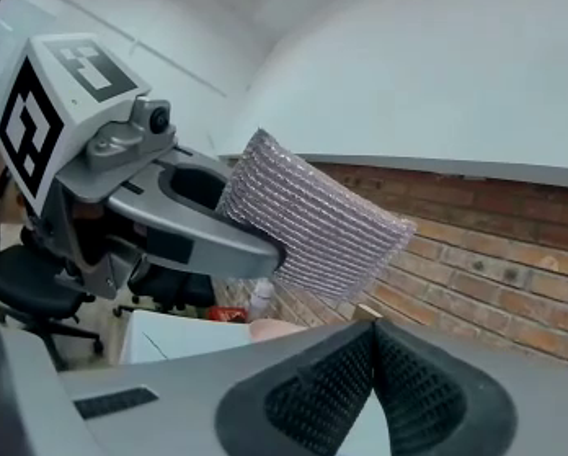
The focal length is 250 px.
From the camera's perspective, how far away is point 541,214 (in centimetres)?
36.3

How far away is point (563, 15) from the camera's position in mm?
221

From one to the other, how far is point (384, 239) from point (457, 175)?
0.63 m

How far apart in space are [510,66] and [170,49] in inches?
131.75

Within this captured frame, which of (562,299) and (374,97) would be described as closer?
(562,299)

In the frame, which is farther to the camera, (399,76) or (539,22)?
(399,76)

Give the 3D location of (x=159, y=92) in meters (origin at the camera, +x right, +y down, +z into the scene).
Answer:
(-1.512, -1.455, 2.645)

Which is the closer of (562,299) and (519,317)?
(562,299)

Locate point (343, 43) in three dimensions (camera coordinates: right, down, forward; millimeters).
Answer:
(289, -1117, 1240)

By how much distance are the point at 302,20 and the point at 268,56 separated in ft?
2.22

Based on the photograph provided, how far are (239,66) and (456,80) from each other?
300.2 cm

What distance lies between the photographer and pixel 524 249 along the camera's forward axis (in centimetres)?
38.7

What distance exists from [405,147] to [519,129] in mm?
320

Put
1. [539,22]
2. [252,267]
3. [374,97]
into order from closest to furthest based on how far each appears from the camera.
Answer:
[252,267] < [539,22] < [374,97]

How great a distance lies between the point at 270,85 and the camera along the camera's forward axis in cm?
217.6

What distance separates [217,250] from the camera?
14.3 cm

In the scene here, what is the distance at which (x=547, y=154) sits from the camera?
0.28 meters

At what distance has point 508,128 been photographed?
0.36 m

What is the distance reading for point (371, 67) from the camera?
903 millimetres

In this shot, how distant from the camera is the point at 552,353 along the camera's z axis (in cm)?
28.6

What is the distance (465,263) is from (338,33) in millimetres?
1661

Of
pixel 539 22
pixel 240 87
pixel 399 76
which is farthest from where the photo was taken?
pixel 240 87

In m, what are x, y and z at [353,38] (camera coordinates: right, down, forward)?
(0.330, -1.099, 1.161)
